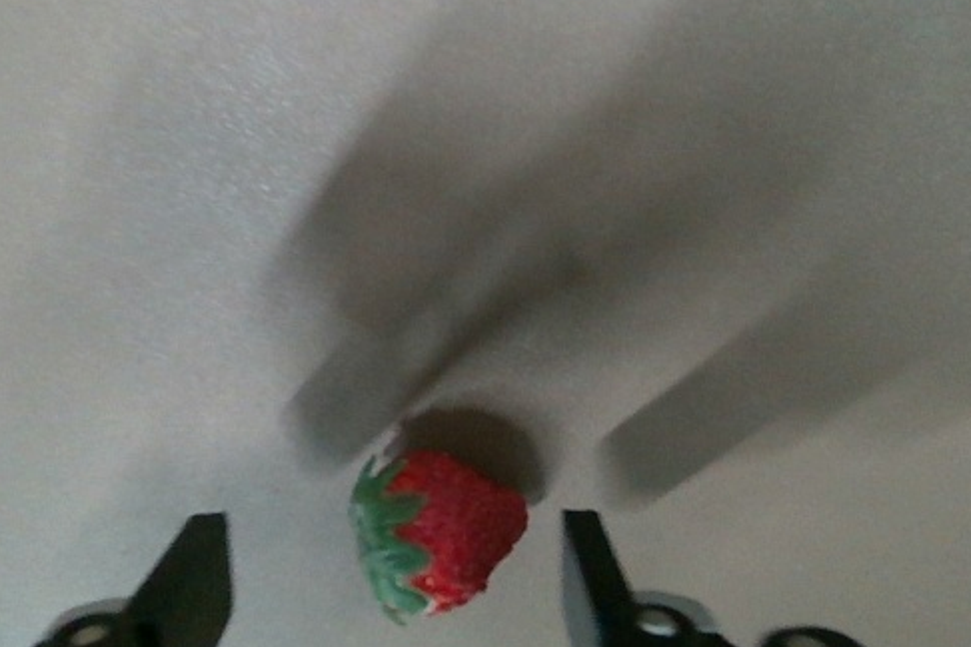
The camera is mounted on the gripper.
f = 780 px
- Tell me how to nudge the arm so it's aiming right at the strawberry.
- right by 0.8 cm / up by 0.8 cm
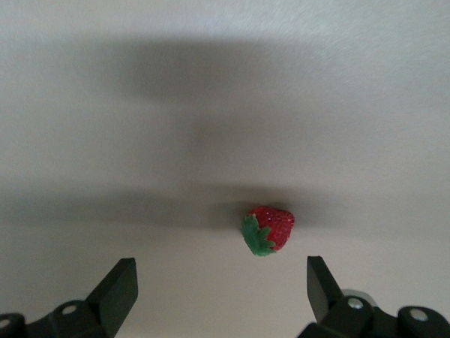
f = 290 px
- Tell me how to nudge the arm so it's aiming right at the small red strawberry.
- right by 2.7 cm / up by 1.5 cm
